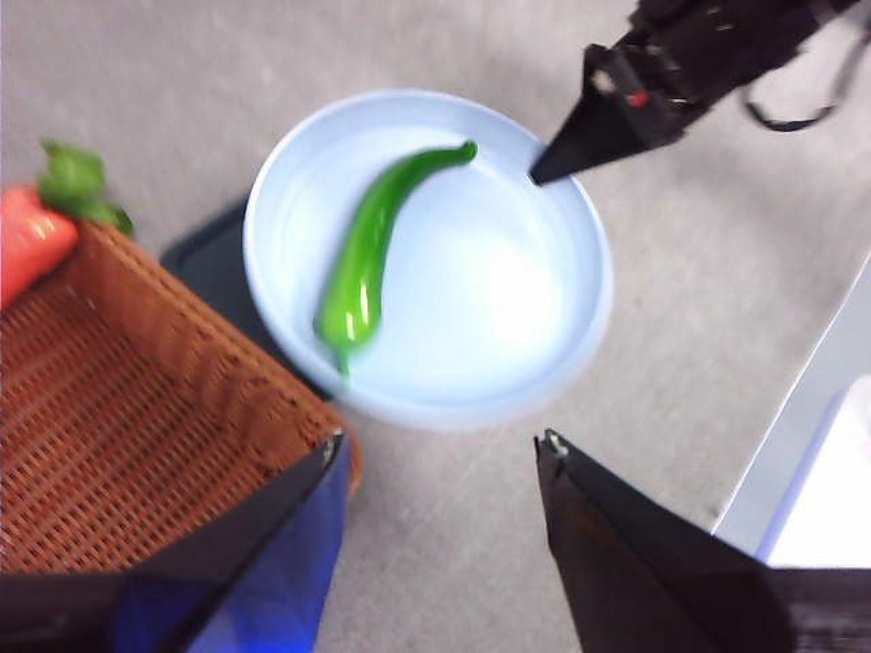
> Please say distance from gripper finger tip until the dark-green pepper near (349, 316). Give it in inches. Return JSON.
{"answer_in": 6.6}
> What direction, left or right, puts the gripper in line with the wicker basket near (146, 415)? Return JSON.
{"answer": "left"}
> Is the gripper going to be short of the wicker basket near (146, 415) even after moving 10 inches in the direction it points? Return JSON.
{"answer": false}
